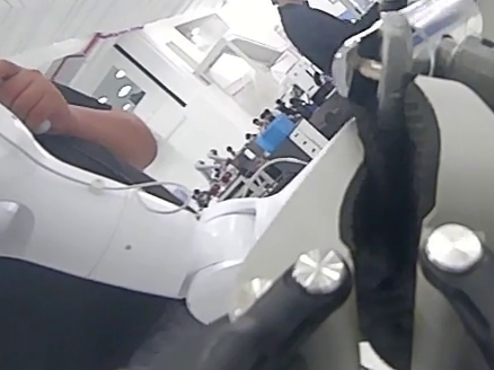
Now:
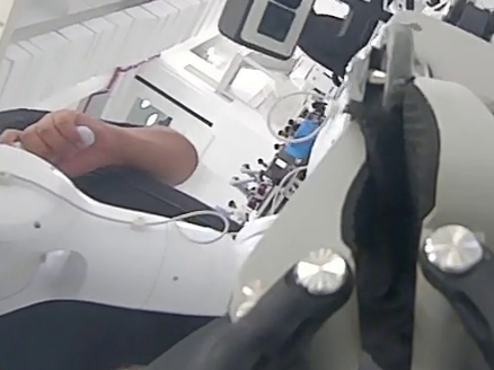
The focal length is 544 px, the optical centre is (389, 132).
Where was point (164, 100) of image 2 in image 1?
[140, 73]
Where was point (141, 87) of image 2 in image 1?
[119, 56]
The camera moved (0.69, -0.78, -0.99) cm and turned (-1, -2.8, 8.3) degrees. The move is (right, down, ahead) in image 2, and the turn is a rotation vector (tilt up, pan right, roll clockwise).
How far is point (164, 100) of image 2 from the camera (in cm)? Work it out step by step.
Same point in image 1: (140, 73)
Lens distortion: small
Without the rotation = (140, 73) rotated by (1, 2.8, -8.3) degrees = (165, 99)
Disparity in x = 165 - 164 = 1 px, too small to triangulate
Estimated depth ≈ 594.0 cm
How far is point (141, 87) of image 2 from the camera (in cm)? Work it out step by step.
Same point in image 1: (119, 56)
Lens distortion: too large to triangulate
Estimated depth ≈ 590.6 cm
